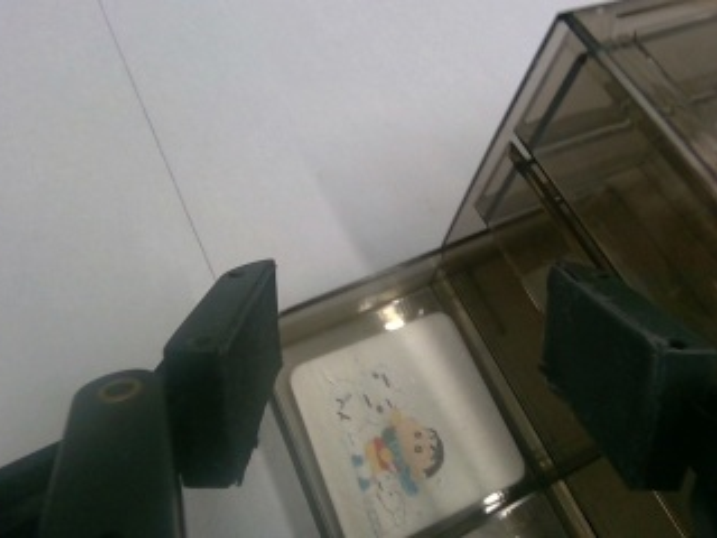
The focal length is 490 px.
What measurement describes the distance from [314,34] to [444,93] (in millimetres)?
69

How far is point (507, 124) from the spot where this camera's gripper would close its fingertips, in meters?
0.051

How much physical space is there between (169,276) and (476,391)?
112 millimetres

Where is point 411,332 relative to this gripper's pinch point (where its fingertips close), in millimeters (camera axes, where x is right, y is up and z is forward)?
(6, -15, 47)

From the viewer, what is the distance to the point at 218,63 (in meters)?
0.220

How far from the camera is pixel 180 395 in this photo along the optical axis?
0.066 m

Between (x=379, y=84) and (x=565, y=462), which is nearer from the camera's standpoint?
(x=565, y=462)

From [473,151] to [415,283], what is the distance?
7.2 centimetres

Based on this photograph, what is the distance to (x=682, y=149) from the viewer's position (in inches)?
3.37

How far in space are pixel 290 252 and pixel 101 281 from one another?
65 mm

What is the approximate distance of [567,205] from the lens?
11.4 centimetres

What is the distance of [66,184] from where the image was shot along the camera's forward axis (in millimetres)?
186

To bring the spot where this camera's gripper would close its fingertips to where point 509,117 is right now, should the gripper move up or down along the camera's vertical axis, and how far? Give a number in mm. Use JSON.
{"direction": "up", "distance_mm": 44}

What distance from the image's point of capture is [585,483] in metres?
0.148

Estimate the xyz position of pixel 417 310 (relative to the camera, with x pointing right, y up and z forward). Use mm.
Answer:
(21, -15, 172)

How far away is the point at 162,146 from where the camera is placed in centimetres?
19.7

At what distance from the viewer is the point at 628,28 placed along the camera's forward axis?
0.312ft

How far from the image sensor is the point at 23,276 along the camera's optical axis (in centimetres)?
16.9

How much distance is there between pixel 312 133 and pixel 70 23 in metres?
0.126

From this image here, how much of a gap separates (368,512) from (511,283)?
0.091 metres

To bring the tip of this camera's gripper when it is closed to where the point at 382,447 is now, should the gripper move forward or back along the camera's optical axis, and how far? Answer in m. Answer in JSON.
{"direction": "forward", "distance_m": 0.032}

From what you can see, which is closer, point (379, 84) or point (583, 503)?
point (583, 503)

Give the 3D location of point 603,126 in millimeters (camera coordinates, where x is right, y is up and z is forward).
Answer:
(50, 29, 98)

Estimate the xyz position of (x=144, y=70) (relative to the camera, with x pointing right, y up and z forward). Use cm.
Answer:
(-9.4, 8.7, 21.5)

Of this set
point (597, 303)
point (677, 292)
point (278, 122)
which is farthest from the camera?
point (278, 122)

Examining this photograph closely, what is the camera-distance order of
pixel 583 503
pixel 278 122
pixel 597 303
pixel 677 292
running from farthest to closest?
pixel 278 122 → pixel 583 503 → pixel 677 292 → pixel 597 303

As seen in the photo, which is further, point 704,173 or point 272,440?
point 272,440
